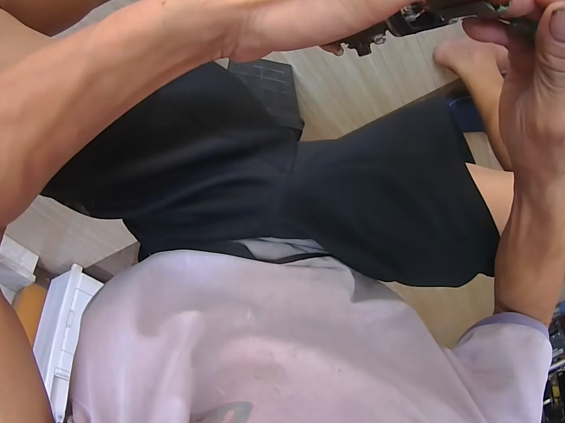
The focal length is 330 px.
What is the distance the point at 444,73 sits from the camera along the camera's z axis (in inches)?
23.31

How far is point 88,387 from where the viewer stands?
142 mm

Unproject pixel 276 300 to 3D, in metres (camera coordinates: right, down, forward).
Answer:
(-0.005, 0.087, 0.318)

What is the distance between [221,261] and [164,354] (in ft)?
0.49

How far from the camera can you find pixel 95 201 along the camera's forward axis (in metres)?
0.29

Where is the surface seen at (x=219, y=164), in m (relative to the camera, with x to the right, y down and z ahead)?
(-0.065, -0.048, 0.334)

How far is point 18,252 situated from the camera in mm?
983

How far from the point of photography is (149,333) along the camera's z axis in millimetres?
179

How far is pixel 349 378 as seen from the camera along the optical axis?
22.0 centimetres

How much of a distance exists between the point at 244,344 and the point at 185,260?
10.1 cm

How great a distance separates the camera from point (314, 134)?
691mm

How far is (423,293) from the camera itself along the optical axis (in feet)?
4.93

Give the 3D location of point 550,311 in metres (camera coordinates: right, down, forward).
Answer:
(0.289, 0.116, 0.260)

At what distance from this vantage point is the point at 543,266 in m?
0.23
